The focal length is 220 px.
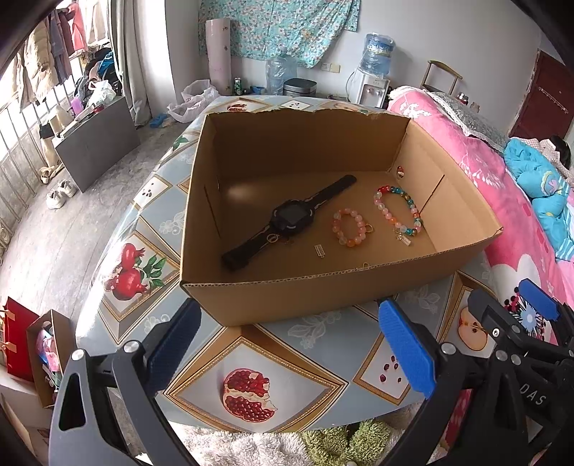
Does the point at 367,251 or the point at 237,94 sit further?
the point at 237,94

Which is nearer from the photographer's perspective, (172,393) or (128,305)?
(172,393)

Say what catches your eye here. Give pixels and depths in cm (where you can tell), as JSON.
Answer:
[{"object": "shaggy green-white rug", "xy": [323, 441]}, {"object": "tiny charm", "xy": [320, 251], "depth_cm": 27.8}, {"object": "fruit-print cloth", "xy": [251, 358], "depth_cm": 17.9}, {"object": "black watch", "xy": [291, 220], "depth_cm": 29.2}, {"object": "larger multicoloured bead bracelet", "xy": [398, 212]}, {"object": "water dispenser", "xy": [373, 72]}]

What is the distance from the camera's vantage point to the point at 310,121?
0.918 feet

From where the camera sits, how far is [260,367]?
0.175 meters

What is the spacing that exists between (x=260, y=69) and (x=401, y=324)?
2.113 metres

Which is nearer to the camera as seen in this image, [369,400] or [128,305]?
[369,400]

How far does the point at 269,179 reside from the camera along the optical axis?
0.345m

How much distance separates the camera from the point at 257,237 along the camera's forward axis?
0.937ft

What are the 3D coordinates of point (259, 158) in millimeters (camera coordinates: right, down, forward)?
(-42, -125, 316)

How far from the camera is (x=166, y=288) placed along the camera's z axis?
8.27 inches

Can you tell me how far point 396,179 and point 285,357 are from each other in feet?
1.159

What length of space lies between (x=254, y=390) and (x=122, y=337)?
0.151 metres

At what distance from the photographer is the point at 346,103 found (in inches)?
20.17

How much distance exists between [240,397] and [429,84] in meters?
2.429

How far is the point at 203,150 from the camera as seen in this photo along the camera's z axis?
8.59 inches

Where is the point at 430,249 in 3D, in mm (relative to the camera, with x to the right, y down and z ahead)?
(214, 12, 280)

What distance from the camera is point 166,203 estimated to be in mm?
275
